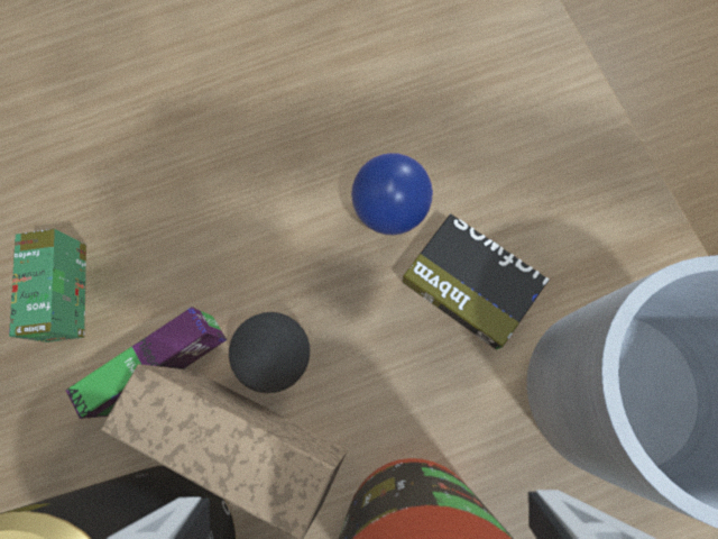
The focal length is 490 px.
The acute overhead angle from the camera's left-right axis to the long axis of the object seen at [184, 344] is 34°.
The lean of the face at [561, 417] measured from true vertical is 1°.
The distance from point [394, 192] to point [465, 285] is 6 centimetres.
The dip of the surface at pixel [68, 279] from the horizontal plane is 90°.
